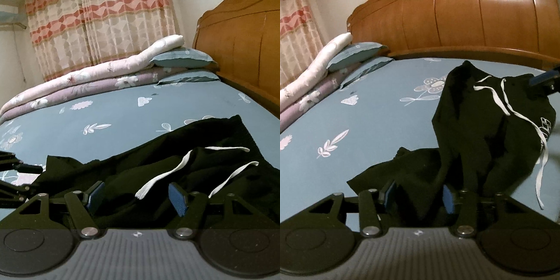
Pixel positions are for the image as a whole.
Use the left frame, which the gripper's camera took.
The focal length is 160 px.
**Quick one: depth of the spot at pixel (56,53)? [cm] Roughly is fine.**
I'd say 228 cm.

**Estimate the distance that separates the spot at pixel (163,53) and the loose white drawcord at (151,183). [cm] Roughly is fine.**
About 95 cm, straight-line.

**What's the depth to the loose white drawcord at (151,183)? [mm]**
The camera is 204 mm from the loose white drawcord at (151,183).

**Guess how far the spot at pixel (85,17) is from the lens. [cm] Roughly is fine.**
Looks like 191 cm.

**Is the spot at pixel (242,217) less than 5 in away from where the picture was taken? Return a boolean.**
true

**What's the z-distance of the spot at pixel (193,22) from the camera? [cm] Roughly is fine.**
167 cm.

